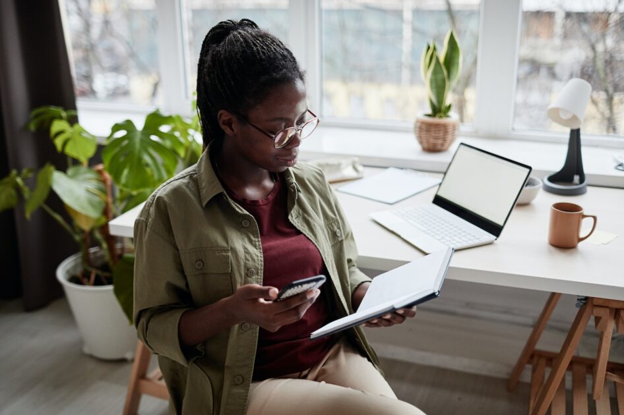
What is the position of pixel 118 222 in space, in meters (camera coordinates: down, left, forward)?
(0.04, 0.51, 1.70)

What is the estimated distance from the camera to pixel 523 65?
2.24 m

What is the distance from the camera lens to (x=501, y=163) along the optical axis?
1.63 metres

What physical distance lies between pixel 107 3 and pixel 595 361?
7.47ft

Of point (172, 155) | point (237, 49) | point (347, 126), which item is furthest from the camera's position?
point (347, 126)

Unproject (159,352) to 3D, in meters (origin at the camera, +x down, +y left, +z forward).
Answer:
(0.28, 0.29, 1.25)

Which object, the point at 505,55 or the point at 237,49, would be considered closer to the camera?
the point at 237,49

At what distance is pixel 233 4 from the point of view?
253 centimetres

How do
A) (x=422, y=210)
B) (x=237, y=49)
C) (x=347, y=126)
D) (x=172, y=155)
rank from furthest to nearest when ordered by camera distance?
1. (x=347, y=126)
2. (x=172, y=155)
3. (x=422, y=210)
4. (x=237, y=49)

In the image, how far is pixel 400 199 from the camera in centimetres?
185

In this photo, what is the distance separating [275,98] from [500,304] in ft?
4.18

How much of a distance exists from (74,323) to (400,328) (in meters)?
1.24

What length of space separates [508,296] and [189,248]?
1.29 meters

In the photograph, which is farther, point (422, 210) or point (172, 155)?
point (172, 155)

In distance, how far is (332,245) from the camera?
1.42 metres

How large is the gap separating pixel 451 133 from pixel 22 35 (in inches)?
61.5

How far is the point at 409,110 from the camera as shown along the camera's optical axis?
8.09 feet

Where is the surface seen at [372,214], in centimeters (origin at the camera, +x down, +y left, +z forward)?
(2, -16, 172)

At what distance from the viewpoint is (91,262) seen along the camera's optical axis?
7.64 feet

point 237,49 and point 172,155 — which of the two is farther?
point 172,155

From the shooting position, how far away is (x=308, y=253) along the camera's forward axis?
4.32ft

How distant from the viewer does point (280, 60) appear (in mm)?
1240

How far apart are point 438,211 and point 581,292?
472 millimetres
